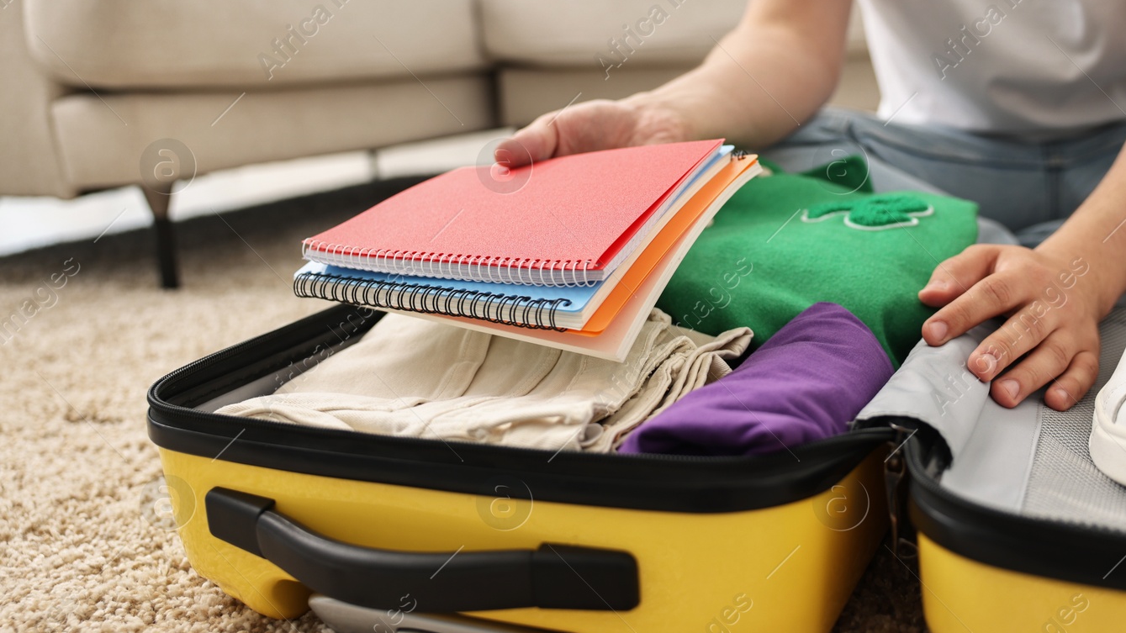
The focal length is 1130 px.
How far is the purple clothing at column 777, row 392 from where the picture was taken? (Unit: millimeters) 574
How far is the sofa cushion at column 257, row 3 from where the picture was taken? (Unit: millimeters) 1425
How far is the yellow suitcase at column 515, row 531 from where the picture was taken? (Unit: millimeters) 573
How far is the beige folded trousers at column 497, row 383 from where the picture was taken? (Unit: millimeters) 676
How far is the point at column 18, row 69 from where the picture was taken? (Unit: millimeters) 1393
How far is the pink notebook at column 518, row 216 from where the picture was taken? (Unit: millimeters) 684
